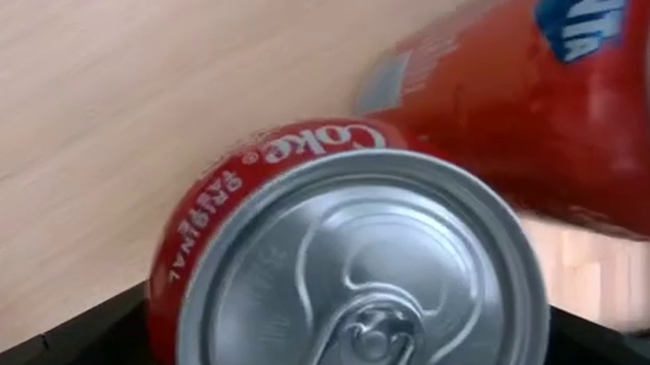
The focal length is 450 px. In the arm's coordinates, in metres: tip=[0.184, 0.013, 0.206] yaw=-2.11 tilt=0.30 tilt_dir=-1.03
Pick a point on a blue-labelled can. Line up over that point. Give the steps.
Blue-labelled can: pixel (555, 105)
Spot straight below the gripper: (318, 293)
Gap right in the image ≈ 0.031 m
Gap up in the image ≈ 0.041 m
Image right, in the arm's axes = (cos(yaw), sin(yaw)) = (cos(-2.11), sin(-2.11)) = (-0.513, -0.858)
Image up, in the arm's axes = (-sin(yaw), cos(yaw)) = (0.858, -0.513)
Move = gap right × image right + gap up × image up = 0.031 × (-0.513, -0.858) + 0.041 × (0.858, -0.513) = (0.019, -0.048) m
Target = tip + move = (0.184, 0.013) + (0.019, -0.048) = (0.203, -0.035) m
Distance to move = √(0.019² + (-0.048)²) = 0.052 m
Lined up before moving (within 0.02 m)? 0.052 ≥ 0.02, so no
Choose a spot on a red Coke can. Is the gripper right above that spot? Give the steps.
Red Coke can: pixel (355, 310)
Spot straight below the gripper: (318, 293)
Gap right in the image ≈ -0.005 m, ignoring height (the point only appears right of the landing spot because of the viewpoint)
Gap up in the image ≈ 0.009 m, ignoring height (the point only appears below the landing spot because of the viewpoint)
Image right, in the arm's axes = (cos(yaw), sin(yaw)) = (cos(-2.11), sin(-2.11)) = (-0.513, -0.858)
Image up, in the arm's axes = (-sin(yaw), cos(yaw)) = (0.858, -0.513)
Move = gap right × image right + gap up × image up = -0.005 × (-0.513, -0.858) + 0.009 × (0.858, -0.513) = (0.010, 0.000) m
Target = tip + move = (0.184, 0.013) + (0.010, 0.000) = (0.194, 0.013) m
Distance to move = √(0.010² + 0.000²) = 0.010 m
Lined up (within 0.02 m)? 0.010 < 0.02, so yes
